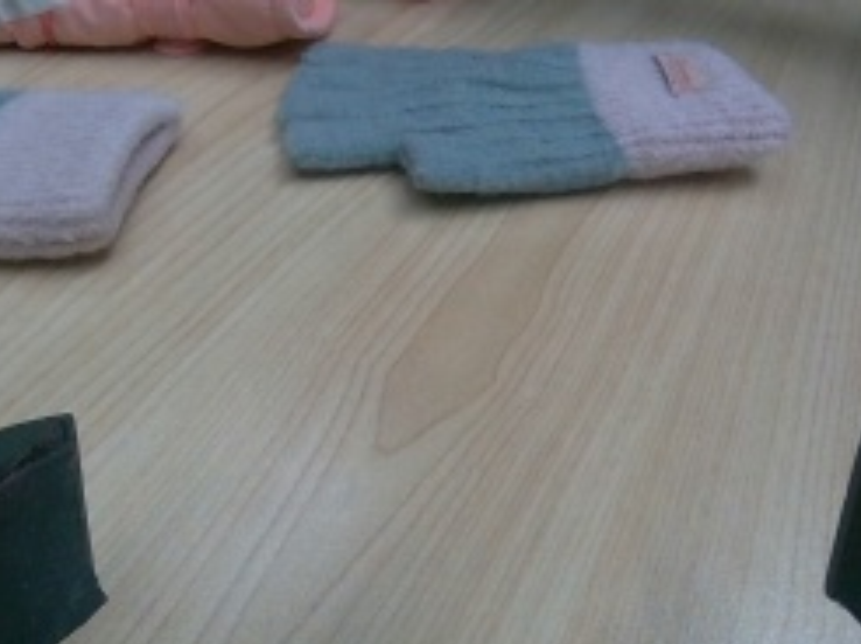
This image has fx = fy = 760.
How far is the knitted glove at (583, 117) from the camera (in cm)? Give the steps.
True size ≈ 15.8 cm
Edge pixels: (281, 122), (785, 115)
Size in pixels = sqrt((785 - 281)^2 + (122 - 115)^2) = 504 px
Distance from the camera = focal length * true size / size in pixels = 760 * 15.8 / 504 = 23.8 cm
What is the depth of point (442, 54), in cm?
27.8
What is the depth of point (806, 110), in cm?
27.9
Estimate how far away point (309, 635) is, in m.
0.131
